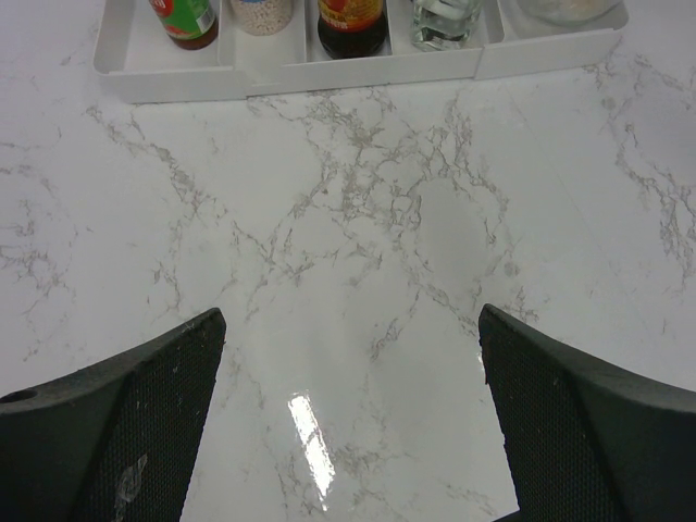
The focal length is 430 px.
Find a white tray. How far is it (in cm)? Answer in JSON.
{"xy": [136, 57], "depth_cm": 43.8}
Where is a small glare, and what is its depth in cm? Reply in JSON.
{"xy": [300, 408], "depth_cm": 33.9}
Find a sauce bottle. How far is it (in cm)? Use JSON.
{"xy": [189, 21], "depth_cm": 40.4}
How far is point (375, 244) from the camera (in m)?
0.373
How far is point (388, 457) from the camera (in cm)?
32.6
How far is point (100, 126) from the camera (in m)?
0.421
